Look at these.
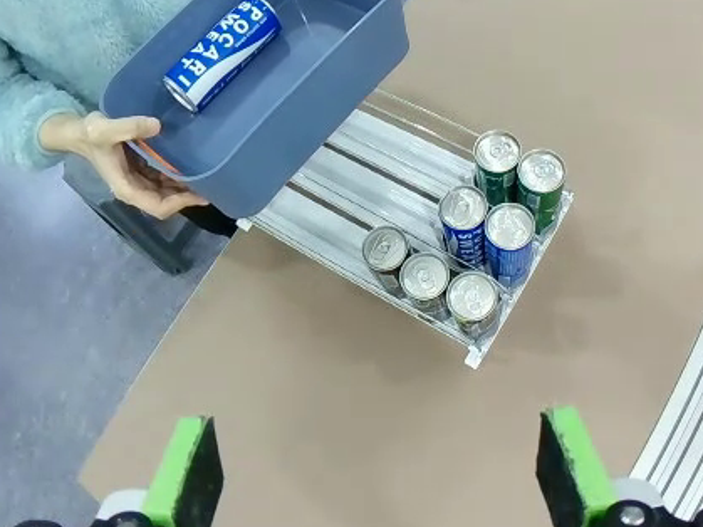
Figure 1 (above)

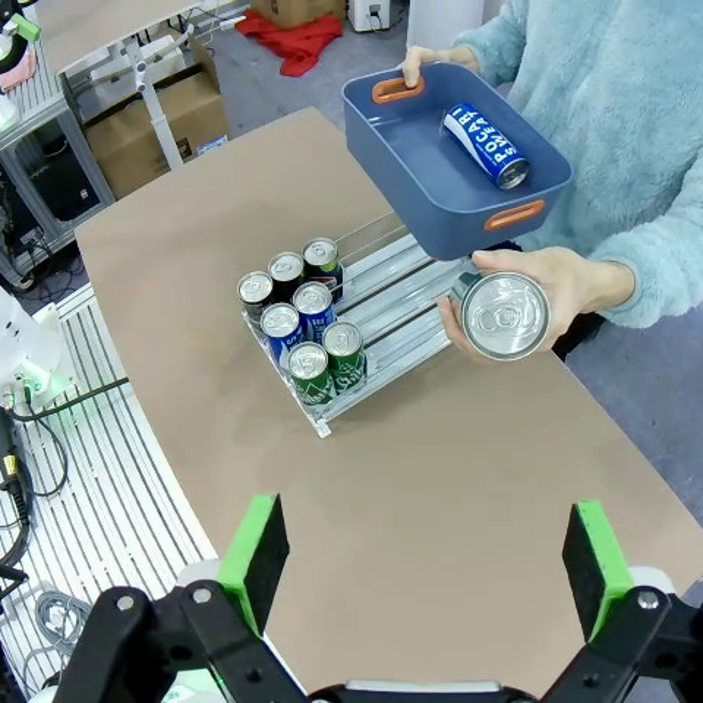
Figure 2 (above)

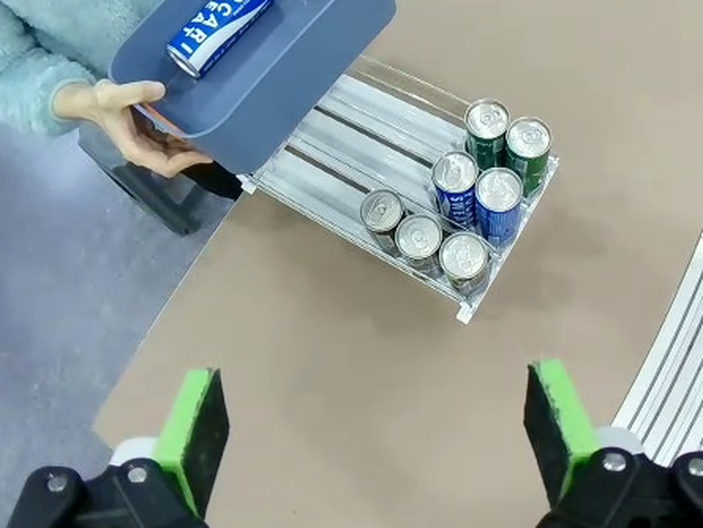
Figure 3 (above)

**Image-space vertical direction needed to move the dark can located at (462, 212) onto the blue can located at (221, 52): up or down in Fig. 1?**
up

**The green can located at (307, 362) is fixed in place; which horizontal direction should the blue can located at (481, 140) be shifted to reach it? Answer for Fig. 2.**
left

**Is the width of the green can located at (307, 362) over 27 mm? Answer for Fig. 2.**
yes

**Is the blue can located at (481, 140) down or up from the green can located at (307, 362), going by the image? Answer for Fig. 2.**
up

